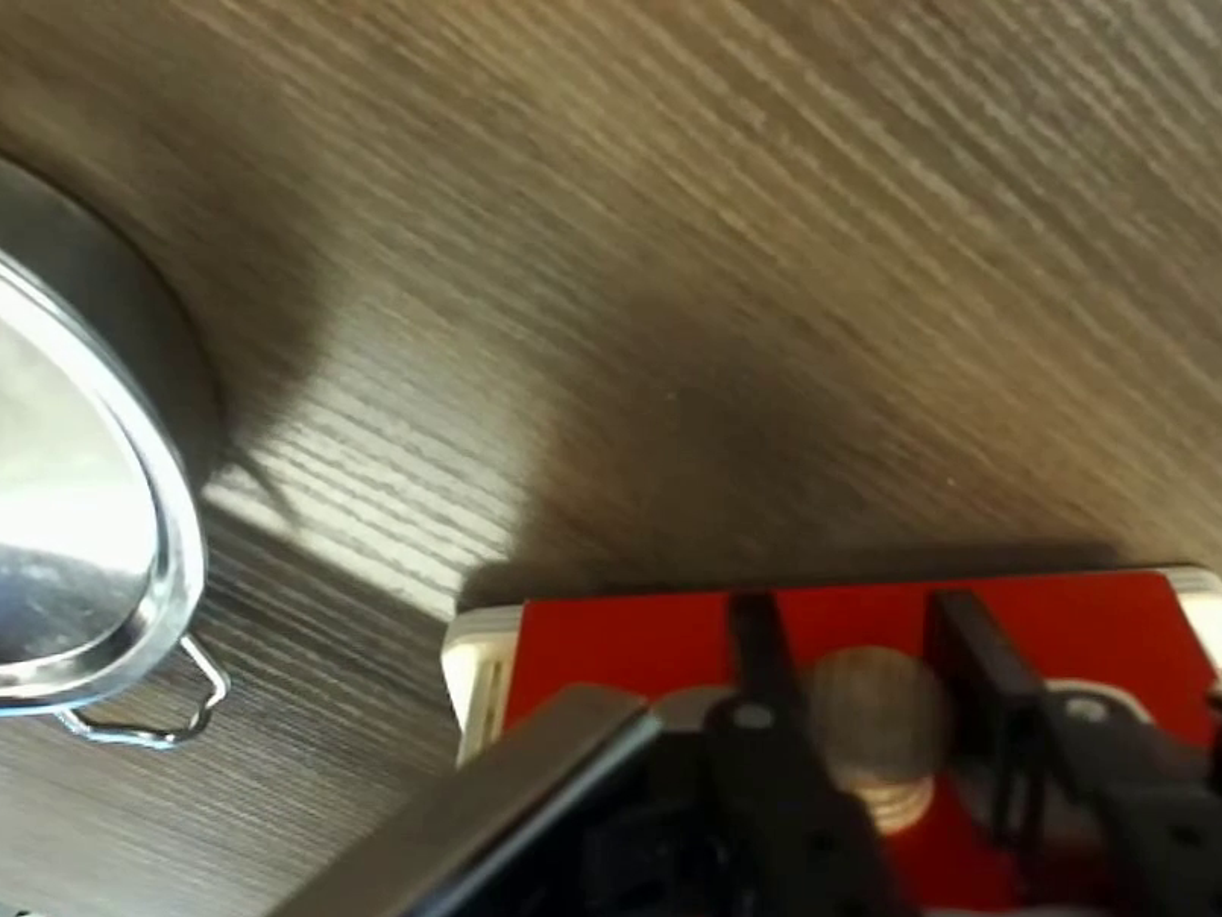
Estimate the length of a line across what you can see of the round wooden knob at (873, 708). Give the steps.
Physical size ≈ 2.8 cm
Edges: (844, 649), (925, 811)
Size in pixels = sqrt((925 - 844)^2 + (811 - 649)^2) = 181 px
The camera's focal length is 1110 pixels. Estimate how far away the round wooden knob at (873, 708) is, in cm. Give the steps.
Distance = focal length * physical size / size in pixels = 1110 * 2.8 / 181 = 17.2 cm
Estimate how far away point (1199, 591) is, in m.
0.203
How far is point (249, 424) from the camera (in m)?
0.199
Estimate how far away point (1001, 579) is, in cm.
20.3
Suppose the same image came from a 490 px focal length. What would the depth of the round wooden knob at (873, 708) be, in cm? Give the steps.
Distance = focal length * physical size / size in pixels = 490 * 2.8 / 181 = 7.6 cm
